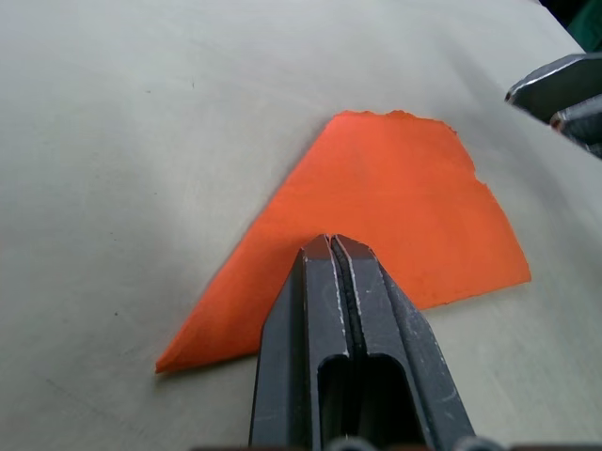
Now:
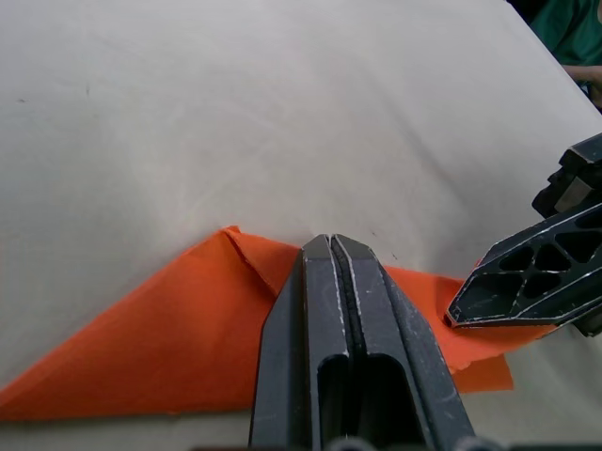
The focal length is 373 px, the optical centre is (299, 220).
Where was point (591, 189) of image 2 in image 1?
out of view
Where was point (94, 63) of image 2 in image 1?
[194, 62]
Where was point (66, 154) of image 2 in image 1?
[180, 136]
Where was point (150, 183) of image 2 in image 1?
[245, 162]
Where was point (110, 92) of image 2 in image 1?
[208, 86]
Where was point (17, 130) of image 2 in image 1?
[144, 116]
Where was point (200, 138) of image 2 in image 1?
[281, 126]
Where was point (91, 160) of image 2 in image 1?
[199, 141]
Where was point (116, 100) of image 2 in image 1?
[213, 93]
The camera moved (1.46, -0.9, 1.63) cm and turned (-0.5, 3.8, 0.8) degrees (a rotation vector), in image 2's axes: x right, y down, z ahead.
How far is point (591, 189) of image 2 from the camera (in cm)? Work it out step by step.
In image 1: out of view, so can't triangulate
Estimated depth ≈ 12.3 cm
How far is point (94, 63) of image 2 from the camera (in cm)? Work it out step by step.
In image 1: (194, 62)
Lens distortion: small
Corrected for the turn = (194, 62) rotated by (0.5, -3.8, -0.8) degrees = (164, 56)
Parallax in x = 164 - 94 = 70 px
Pixels from centre = 164 - 299 = -135 px
Depth = (focal length × move right - pixels from centre × move ahead) / parallax = (373 × 1.46 - (-135) × 1.63) / 70 = (544.58 - (-220.05)) / 70 = 764.63 / 70 = 10.9 cm
